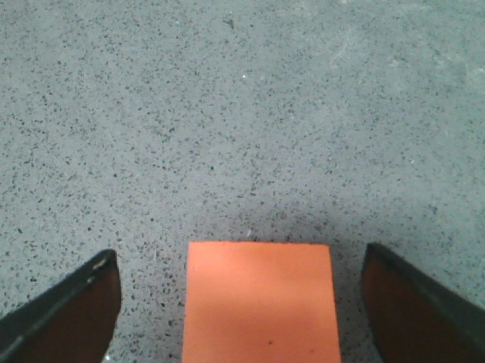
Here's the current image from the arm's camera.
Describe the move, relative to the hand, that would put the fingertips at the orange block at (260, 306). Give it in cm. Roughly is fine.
1 cm to the right, 3 cm down, 2 cm forward
